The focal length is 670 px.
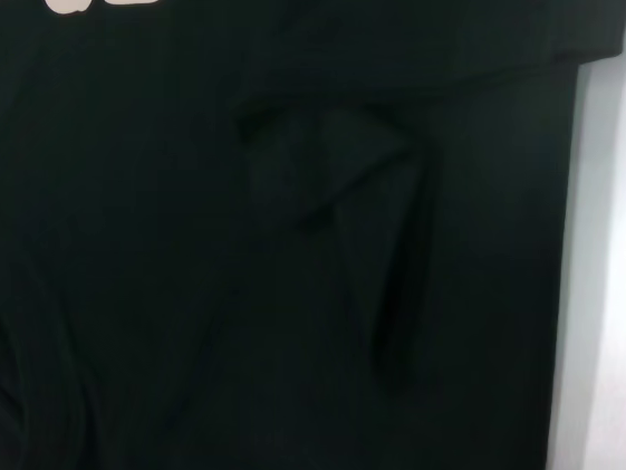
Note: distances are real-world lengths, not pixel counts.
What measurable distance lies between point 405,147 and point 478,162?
2.4cm

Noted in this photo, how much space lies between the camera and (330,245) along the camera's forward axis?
229mm

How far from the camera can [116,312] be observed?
26.6cm

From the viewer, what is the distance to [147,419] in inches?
10.02

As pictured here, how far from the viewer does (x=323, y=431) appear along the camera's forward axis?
226mm

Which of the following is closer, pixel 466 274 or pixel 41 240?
pixel 466 274

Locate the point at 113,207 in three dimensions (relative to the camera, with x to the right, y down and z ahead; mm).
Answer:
(-81, -11, 273)

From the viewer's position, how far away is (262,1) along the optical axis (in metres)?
0.251

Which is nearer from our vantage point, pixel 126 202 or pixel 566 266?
pixel 566 266

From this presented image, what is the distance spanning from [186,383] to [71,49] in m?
0.153

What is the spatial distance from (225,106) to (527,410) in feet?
0.485

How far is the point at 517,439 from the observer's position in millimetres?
203

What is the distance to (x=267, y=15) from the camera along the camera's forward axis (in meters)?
0.249

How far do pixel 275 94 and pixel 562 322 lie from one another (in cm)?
12.4

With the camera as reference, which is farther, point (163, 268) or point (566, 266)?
point (163, 268)

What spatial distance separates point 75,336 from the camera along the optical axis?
0.274 meters

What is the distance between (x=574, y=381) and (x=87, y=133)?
0.208 m

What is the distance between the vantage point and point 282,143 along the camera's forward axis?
0.241 metres

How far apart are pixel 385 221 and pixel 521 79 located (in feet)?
0.197

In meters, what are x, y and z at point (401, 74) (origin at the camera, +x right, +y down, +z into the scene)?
(0.029, -0.053, 0.224)

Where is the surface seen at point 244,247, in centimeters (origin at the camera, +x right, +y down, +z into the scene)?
(-2.5, 0.4, 24.4)
